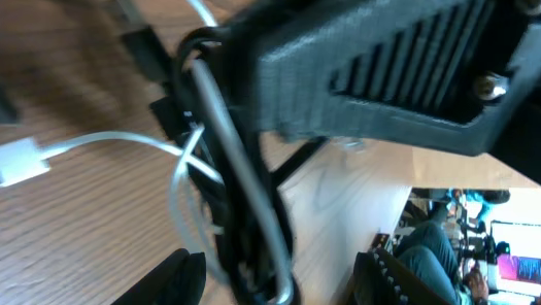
Point (19, 153) has a depth from the camera of 14 cm.
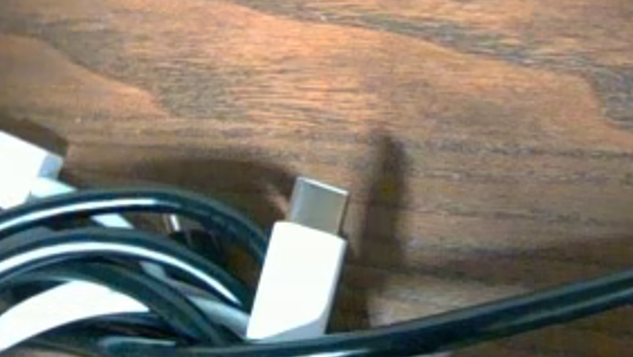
Point (147, 167) has a depth from the camera of 14 cm.
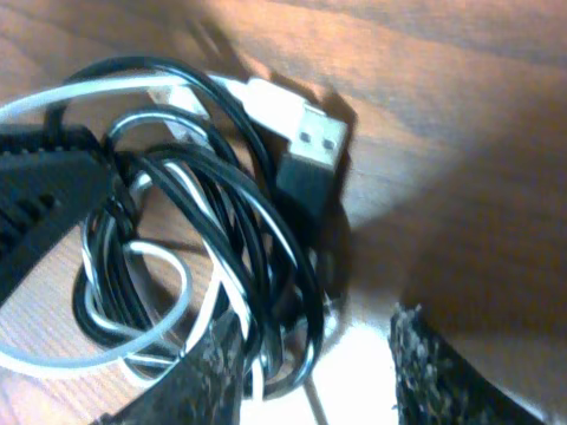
Point (448, 293) has a depth from the camera of 9 cm.
